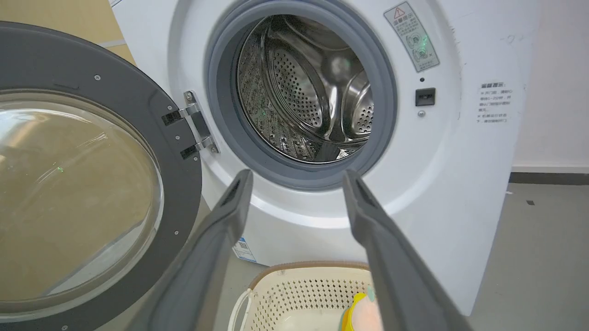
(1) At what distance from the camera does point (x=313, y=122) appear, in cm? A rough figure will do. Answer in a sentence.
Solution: The distance between the lens and point (x=313, y=122) is 79cm.
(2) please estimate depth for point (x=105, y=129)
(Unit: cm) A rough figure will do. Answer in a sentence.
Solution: The estimated depth of point (x=105, y=129) from the camera is 34cm.
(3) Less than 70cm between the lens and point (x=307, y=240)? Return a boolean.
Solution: True
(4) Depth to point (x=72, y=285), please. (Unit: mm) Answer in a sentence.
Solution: Seen from the camera, point (x=72, y=285) lies at a depth of 342mm.
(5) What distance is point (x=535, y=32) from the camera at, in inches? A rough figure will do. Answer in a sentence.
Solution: Point (x=535, y=32) lies at roughly 8in from the camera.
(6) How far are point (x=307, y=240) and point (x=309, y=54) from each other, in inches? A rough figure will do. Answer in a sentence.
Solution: distance from point (x=307, y=240) to point (x=309, y=54) is roughly 21in
